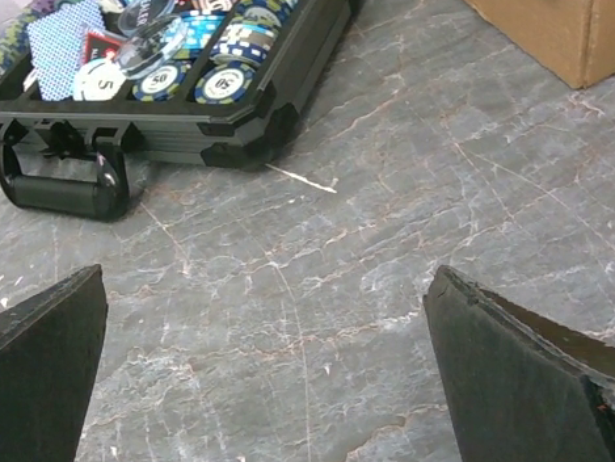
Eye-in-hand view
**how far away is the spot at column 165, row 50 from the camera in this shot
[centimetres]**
I'd estimate 38.1 centimetres.

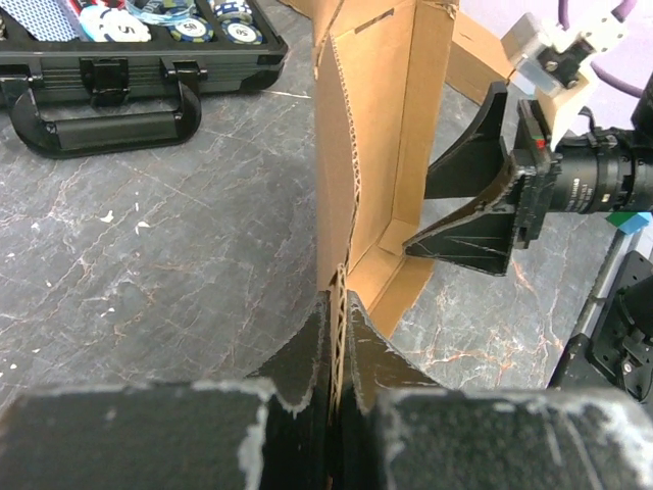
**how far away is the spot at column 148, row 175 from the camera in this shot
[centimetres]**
I'd estimate 36.8 centimetres.

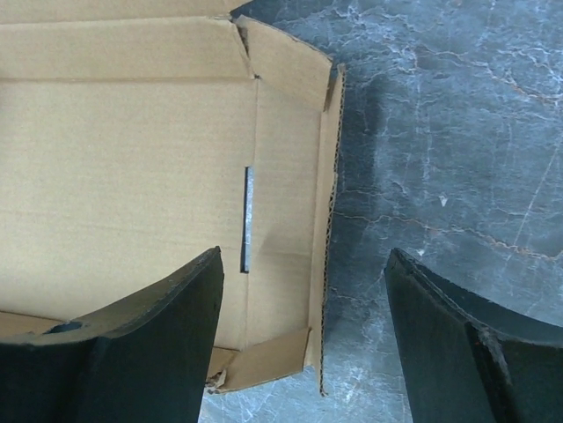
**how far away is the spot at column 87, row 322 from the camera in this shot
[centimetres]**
I'd estimate 8.2 centimetres.

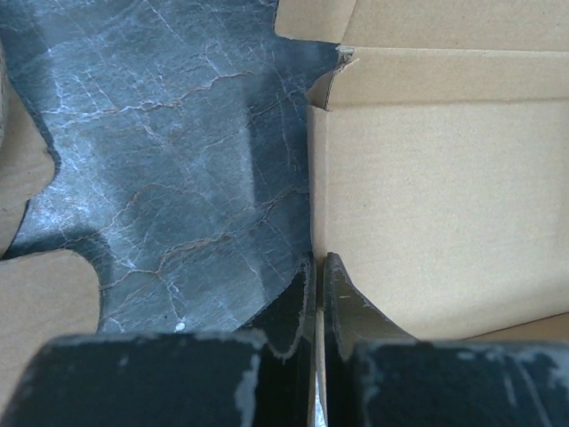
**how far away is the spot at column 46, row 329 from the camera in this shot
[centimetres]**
I'd estimate 13.3 centimetres.

